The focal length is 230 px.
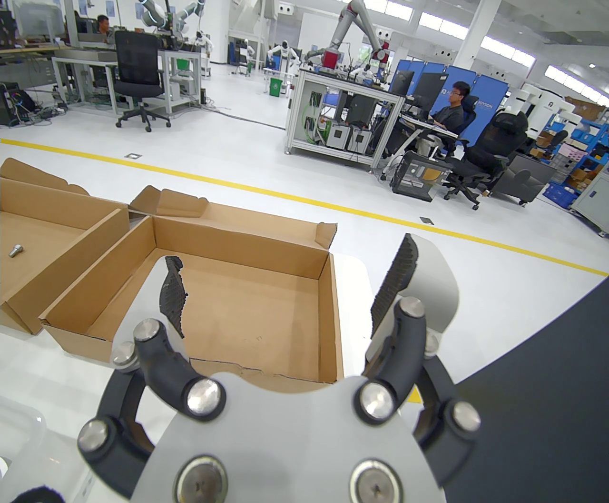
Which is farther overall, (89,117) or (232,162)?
(89,117)

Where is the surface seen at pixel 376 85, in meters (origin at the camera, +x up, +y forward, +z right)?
(1.776, 2.484, 0.946)

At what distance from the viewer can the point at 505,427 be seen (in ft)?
1.752

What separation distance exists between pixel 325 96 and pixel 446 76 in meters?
1.292

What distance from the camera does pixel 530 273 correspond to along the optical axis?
1.817 metres

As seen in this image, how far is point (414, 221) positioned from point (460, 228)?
53.1 cm

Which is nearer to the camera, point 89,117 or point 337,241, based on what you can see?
point 337,241

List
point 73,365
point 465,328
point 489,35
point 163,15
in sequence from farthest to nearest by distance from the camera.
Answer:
point 489,35
point 163,15
point 465,328
point 73,365

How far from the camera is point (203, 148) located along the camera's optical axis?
7.949 feet

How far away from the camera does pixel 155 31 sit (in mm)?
2704

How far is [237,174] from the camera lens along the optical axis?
2136mm

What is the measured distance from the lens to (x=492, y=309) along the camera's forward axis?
1.430 meters

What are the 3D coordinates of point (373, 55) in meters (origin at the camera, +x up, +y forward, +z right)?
(2.089, 2.408, 0.901)

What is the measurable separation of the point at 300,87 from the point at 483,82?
4.490 m

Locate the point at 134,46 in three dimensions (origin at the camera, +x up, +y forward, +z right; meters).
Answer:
(2.142, 2.320, -1.718)

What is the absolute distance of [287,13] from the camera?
5187mm

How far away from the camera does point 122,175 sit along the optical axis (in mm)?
1828

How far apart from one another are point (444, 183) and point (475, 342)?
2171 millimetres

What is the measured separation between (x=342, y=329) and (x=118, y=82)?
11.476ft

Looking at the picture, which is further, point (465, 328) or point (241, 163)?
point (241, 163)

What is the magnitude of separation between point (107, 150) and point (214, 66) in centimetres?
533.0

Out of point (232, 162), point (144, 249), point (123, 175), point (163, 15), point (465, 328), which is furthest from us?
point (163, 15)

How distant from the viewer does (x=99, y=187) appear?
1.660m
